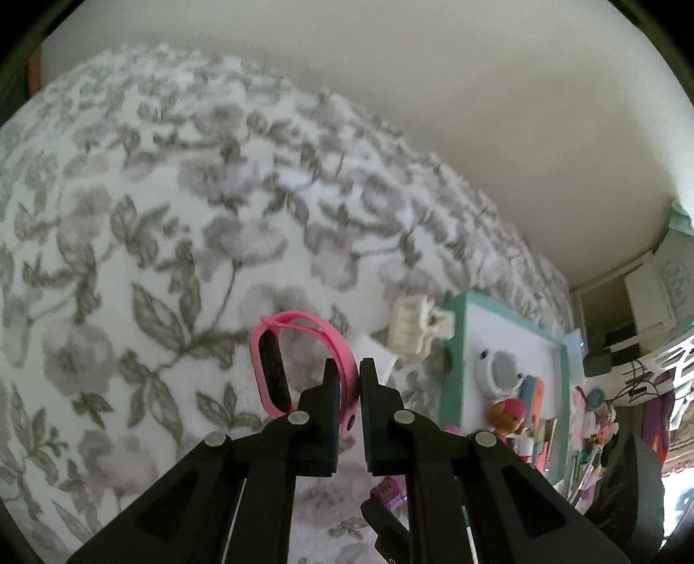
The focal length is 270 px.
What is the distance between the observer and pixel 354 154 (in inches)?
11.70

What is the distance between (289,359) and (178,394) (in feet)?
0.274

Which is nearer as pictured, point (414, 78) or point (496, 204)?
point (414, 78)

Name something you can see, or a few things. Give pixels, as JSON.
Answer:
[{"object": "pink band", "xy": [278, 356]}]

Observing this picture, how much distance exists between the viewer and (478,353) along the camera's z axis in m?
0.264

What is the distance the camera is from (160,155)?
0.188 meters

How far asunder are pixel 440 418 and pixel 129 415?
0.253 meters

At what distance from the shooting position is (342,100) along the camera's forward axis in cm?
34.4

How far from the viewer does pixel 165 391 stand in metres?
0.138

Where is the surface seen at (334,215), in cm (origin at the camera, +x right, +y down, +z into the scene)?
(-1.1, -7.9, 24.7)

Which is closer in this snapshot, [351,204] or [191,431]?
[191,431]

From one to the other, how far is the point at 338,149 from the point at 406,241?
0.465ft

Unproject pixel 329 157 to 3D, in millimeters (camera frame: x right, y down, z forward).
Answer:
(-18, -161, 274)

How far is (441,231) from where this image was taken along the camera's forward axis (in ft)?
0.978

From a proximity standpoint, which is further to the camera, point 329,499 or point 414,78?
point 414,78

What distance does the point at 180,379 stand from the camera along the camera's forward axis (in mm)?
145

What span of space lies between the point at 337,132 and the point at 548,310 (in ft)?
1.532

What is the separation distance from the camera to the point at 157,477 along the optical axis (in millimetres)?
112
